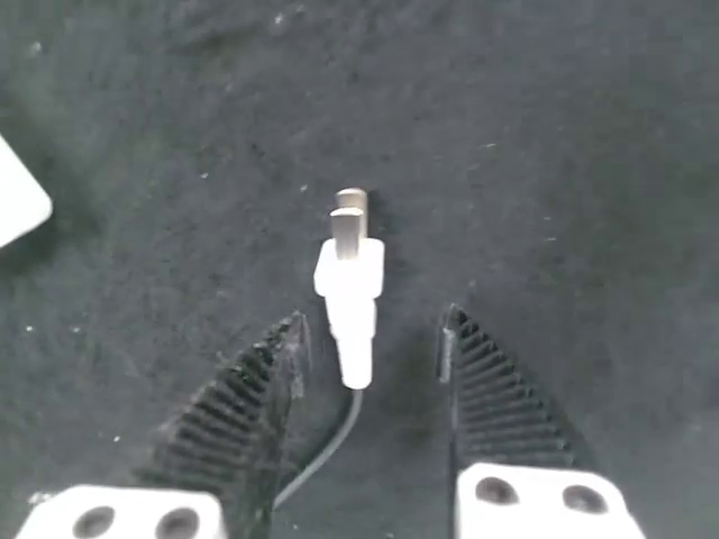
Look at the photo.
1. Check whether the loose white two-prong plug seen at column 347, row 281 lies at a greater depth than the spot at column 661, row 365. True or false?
false
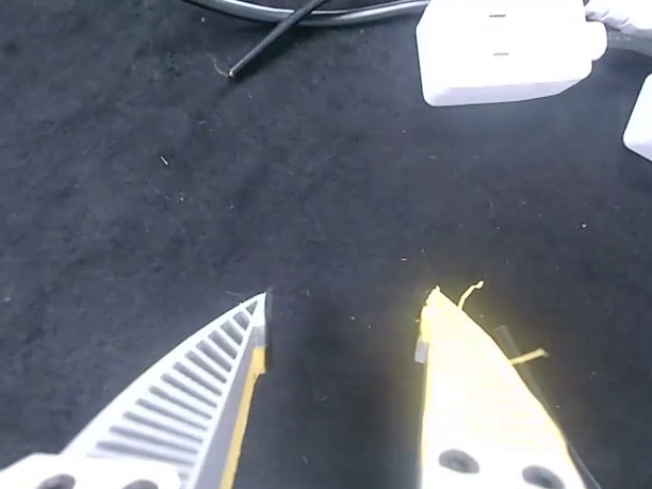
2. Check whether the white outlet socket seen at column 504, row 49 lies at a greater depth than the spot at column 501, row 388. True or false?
true
